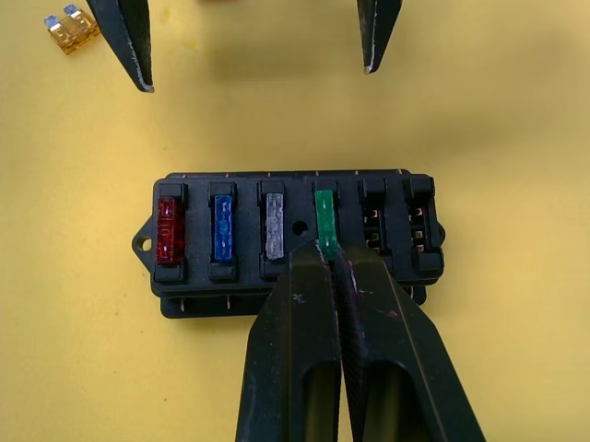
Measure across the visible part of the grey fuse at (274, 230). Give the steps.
True size ≈ 1.9 cm
Endpoints: (274, 193), (274, 259)
Size in the image = 259 − 193 = 66 px
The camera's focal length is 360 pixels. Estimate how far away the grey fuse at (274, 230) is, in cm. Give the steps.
Depth = focal length × true size / size in the image = 360 × 1.9 / 66 = 10.4 cm
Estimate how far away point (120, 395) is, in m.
0.118
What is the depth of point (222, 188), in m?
0.108
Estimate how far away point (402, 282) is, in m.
0.110
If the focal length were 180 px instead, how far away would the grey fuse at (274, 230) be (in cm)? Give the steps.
Depth = focal length × true size / size in the image = 180 × 1.9 / 66 = 5.2 cm
